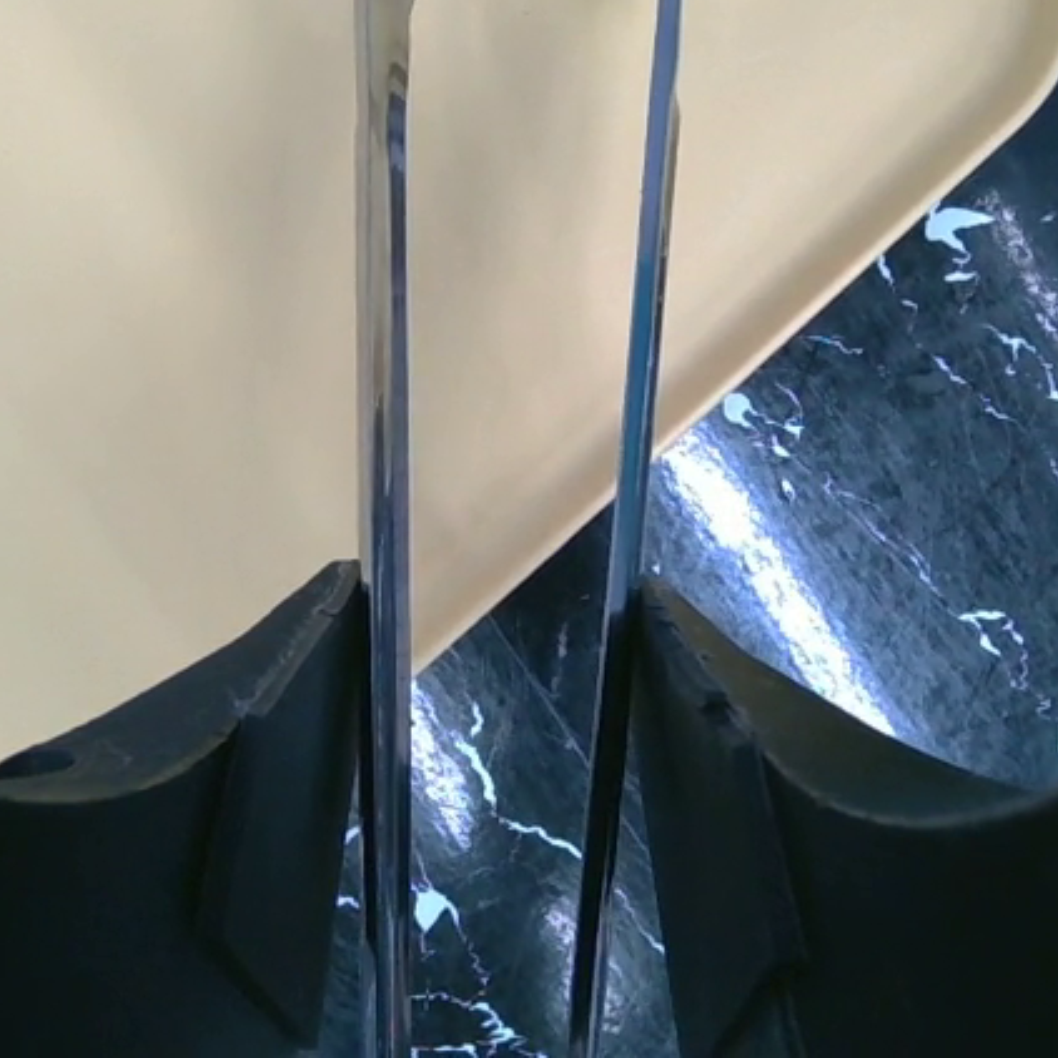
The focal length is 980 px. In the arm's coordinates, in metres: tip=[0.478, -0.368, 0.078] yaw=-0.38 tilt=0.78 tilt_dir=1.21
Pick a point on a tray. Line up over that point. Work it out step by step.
Tray: at (33, 99)
Spot straight below the gripper: (507, 536)
Offset right in the picture ≈ -0.098 m
Offset up in the picture ≈ 0.089 m
Picture right, in the arm's axes = (cos(yaw), sin(yaw)) = (cos(-0.38), sin(-0.38)) = (0.929, -0.371)
Picture up, in the arm's axes = (-sin(yaw), cos(yaw)) = (0.371, 0.929)
Move = offset right × picture right + offset up × picture up = -0.098 × (0.929, -0.371) + 0.089 × (0.371, 0.929) = (-0.058, 0.119) m
Goal = tip + move = (0.478, -0.368) + (-0.058, 0.119) = (0.420, -0.249) m
Distance to move = √((-0.058)² + 0.119²) = 0.132 m
Lined up before moving (within 0.02 m)? 0.132 ≥ 0.02, so no
